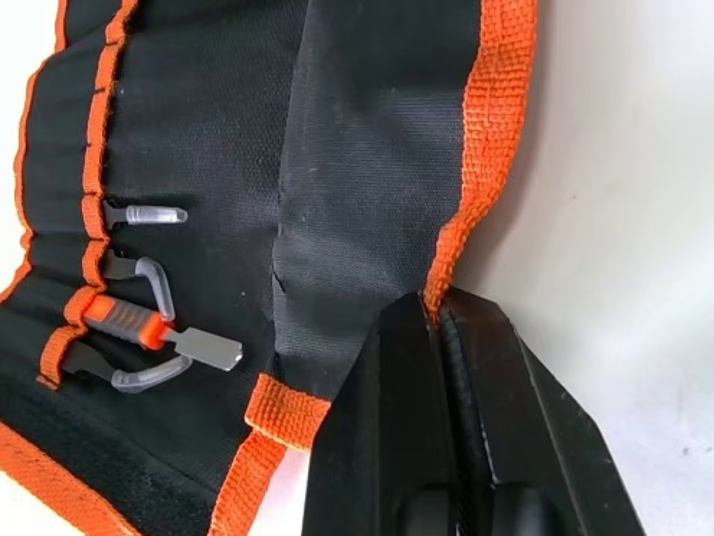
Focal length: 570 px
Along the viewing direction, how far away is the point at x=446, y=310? 8.9 cm
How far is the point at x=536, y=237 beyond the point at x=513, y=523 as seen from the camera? 3.0 cm
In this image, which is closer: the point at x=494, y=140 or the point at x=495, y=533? the point at x=495, y=533
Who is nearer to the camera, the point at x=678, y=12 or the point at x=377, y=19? the point at x=678, y=12
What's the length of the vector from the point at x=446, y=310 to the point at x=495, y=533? 3.7 cm
